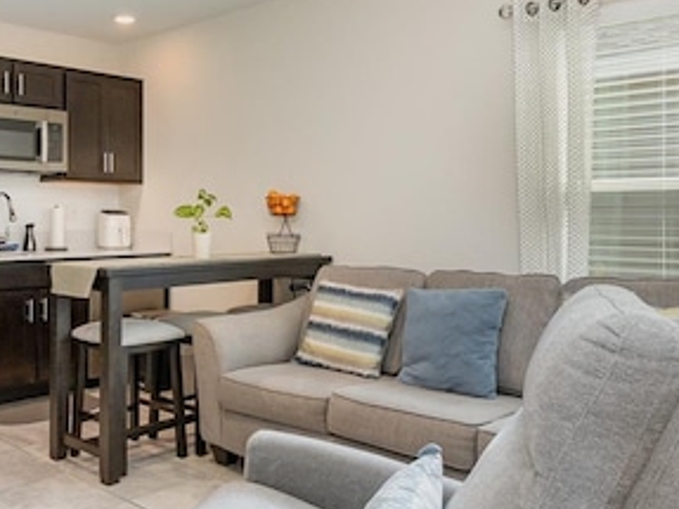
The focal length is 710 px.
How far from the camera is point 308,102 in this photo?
4.36 meters

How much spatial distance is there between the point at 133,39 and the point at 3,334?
250 centimetres

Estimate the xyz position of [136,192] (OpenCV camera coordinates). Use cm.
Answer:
(-162, -49, 546)

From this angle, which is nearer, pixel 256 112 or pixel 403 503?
pixel 403 503

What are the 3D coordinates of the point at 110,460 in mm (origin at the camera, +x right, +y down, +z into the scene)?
(-1041, 927, 3121)

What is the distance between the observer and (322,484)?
6.27 feet

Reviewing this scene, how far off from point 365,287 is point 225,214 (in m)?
0.85

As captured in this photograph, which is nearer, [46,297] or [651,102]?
[651,102]

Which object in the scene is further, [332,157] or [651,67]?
[332,157]

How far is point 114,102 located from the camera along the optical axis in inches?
202

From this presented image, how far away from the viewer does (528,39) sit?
11.7 ft

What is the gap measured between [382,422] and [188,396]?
1.68 metres

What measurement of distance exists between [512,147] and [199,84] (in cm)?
230

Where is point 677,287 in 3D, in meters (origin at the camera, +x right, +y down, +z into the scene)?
(1.25, 0.12, 3.07)

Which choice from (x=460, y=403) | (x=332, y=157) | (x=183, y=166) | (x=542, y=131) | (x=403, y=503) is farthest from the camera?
(x=183, y=166)

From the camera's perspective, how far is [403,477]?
153cm

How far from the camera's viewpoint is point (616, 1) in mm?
3417

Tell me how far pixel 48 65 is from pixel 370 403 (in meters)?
3.43

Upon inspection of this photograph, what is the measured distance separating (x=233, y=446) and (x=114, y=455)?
549mm

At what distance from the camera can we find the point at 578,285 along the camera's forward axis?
3.25 metres

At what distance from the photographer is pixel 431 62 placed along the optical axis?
3896 mm

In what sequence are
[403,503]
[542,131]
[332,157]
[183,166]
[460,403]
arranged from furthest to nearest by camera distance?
[183,166]
[332,157]
[542,131]
[460,403]
[403,503]

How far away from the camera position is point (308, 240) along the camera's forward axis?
4.41m
